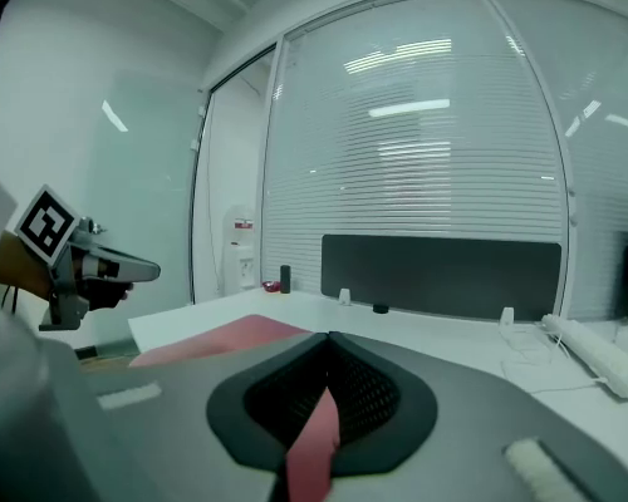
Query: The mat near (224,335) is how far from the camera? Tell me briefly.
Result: Maybe 42.0 cm.
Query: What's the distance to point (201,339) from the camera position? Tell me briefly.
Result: Looks like 39.1 cm.
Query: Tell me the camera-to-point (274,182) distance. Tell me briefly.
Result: The camera is 89.1 cm from point (274,182).
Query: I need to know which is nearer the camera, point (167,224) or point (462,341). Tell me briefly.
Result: Point (462,341) is nearer the lens.
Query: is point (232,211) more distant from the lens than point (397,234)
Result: yes
